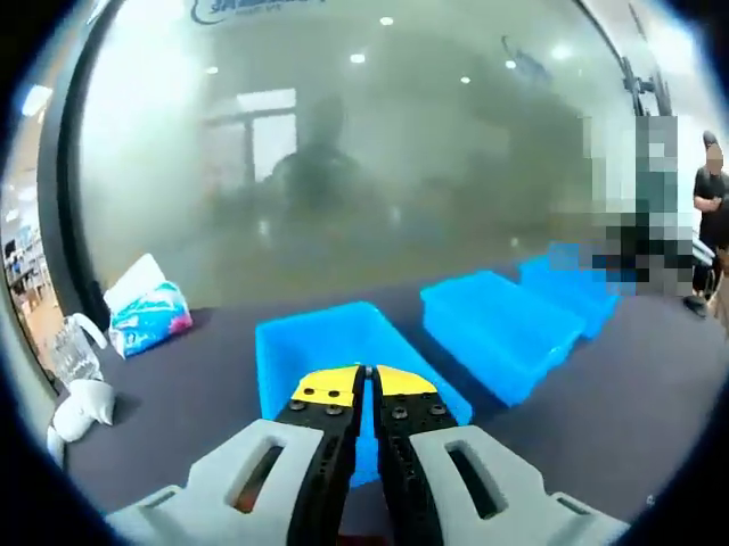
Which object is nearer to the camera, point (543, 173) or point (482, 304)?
point (482, 304)

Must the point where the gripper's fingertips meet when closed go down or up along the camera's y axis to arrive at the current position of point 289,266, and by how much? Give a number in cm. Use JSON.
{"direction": "up", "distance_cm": 4.6}

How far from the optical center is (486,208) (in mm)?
442

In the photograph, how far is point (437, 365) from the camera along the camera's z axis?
8.80 inches

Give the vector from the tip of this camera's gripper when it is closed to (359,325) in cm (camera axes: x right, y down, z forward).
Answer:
(-1.0, 1.2, 11.3)

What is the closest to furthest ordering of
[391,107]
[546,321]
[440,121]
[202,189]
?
[546,321] → [202,189] → [391,107] → [440,121]

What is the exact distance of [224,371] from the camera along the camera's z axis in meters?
0.208

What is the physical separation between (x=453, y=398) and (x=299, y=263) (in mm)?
296

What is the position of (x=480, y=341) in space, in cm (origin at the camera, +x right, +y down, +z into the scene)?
(9.3, 6.8, 18.7)

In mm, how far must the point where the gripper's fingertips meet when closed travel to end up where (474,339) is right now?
119

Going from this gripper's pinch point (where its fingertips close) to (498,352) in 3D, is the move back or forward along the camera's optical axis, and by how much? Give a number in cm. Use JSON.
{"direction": "forward", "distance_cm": 4.3}

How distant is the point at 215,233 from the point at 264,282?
109 millimetres

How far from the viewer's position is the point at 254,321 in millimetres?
302

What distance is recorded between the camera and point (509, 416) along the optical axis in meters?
0.150

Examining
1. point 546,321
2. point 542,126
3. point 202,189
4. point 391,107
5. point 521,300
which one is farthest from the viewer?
point 542,126

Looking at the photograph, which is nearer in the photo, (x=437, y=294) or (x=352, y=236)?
(x=437, y=294)

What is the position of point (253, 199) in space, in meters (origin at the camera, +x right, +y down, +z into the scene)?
(-0.168, -0.090, 0.305)

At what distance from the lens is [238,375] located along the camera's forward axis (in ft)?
0.674

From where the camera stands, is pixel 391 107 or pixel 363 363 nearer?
pixel 363 363

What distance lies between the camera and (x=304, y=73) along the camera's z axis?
0.259m

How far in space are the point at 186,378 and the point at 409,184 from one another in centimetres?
41.4

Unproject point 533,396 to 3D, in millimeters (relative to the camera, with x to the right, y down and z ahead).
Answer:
(150, 124, 162)

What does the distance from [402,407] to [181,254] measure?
38.0 cm

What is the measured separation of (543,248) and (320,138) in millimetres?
623

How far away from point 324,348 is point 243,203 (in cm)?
22.8

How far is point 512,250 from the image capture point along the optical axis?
1.675 ft

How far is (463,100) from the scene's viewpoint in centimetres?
34.6
